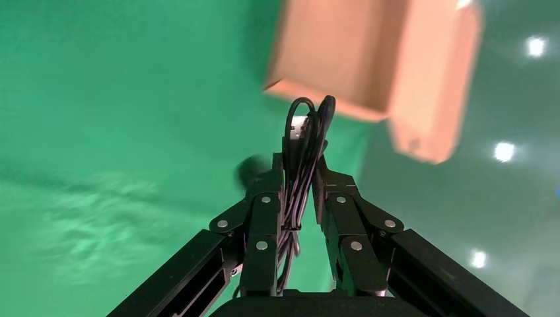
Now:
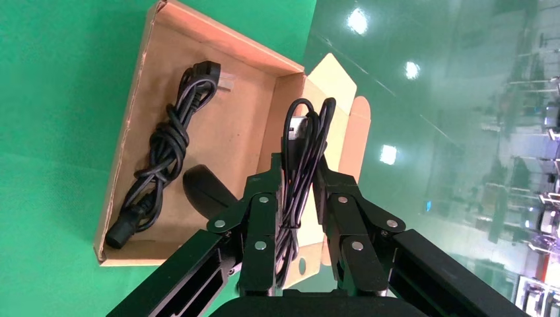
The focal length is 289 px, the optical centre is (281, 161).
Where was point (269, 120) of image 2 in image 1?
[385, 22]
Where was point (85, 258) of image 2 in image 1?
[259, 105]
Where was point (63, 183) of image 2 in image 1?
[249, 49]
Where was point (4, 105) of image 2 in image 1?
out of view
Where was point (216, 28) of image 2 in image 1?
out of view
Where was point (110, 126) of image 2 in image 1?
[276, 14]
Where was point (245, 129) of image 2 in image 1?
[366, 28]
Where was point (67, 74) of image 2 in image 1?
out of view
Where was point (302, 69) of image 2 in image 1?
out of view
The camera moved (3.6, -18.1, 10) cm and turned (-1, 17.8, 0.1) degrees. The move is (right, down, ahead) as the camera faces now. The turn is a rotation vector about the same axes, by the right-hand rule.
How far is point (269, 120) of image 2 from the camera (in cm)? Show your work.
In image 1: (385, 22)
Lens distortion: small
Without the rotation = (385, 22) rotated by (1, -17.8, -0.1) degrees = (291, 24)
Shift in y = 24 − 120 = -96 px
Pixels from centre = 24 − 161 = -137 px
Depth = (focal length × move down − pixels from centre × move ahead) / shift = (289 × (-18.1) − (-137) × 10) / (-96) = (-5230.9 − (-1370)) / (-96) = -3860.9 / (-96) = 40.2 cm
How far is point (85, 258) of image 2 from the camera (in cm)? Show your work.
In image 1: (259, 105)
Lens distortion: small
Without the rotation = (259, 105) rotated by (1, -17.8, -0.1) degrees = (163, 95)
Shift in y = 95 − 258 = -163 px
Pixels from centre = 95 − 161 = -66 px
Depth = (focal length × move down − pixels from centre × move ahead) / shift = (289 × (-18.1) − (-66) × 10) / (-163) = (-5230.9 − (-660)) / (-163) = -4570.9 / (-163) = 28.0 cm
